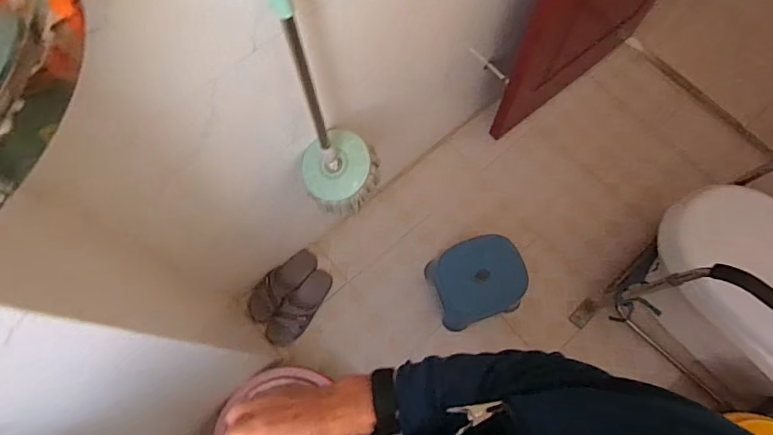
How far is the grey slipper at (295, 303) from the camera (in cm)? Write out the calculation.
Edge pixels: (324, 270), (273, 344)
True span across the view ≈ 28.5 cm
Span in the image = sqrt((324 - 273)^2 + (344 - 270)^2) = 90 px
Focal length ≈ 470 px
Distance from the camera = focal length * true span / span in the image = 470 * 28.5 / 90 = 148.8 cm
